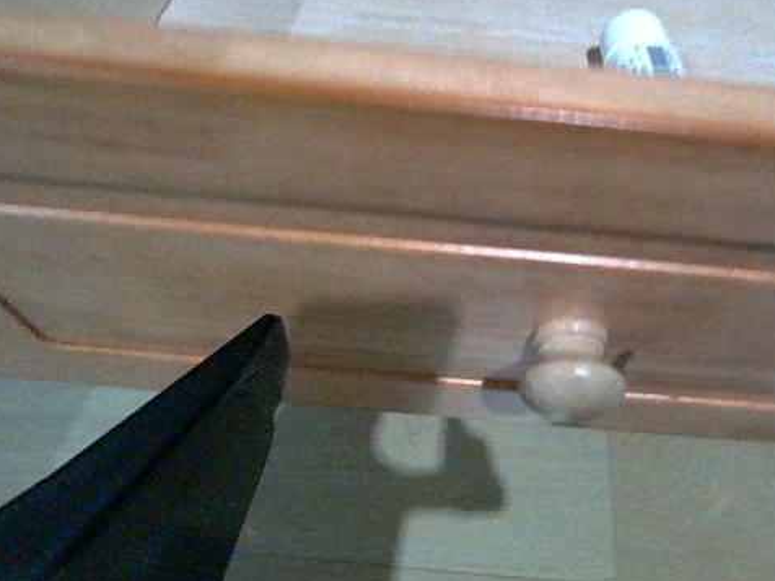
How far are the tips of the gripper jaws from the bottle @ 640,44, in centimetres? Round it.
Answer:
Roughly 19 cm.
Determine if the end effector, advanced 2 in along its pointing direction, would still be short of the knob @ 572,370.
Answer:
No.
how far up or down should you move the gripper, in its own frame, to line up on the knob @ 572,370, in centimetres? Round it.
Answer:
Move 4 cm down.
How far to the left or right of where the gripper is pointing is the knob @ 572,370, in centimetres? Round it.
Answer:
1 cm right, roughly.
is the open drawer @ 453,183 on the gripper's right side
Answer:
No.
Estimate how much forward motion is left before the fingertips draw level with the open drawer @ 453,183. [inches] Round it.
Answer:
1 in forward.
